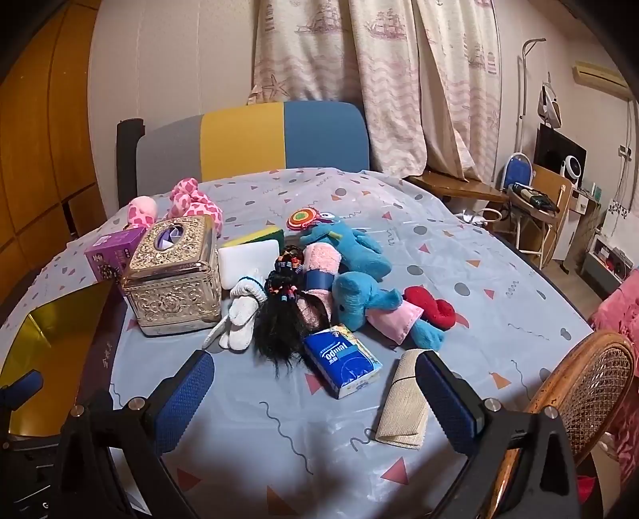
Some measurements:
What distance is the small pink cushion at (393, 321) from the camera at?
approximately 26.1 cm
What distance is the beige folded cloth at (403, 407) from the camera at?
approximately 18.3 cm
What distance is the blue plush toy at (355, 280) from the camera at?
approximately 27.1 cm
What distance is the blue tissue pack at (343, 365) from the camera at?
approximately 22.6 cm
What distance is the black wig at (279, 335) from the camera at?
approximately 27.2 cm
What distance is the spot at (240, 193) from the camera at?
approximately 75.0 cm
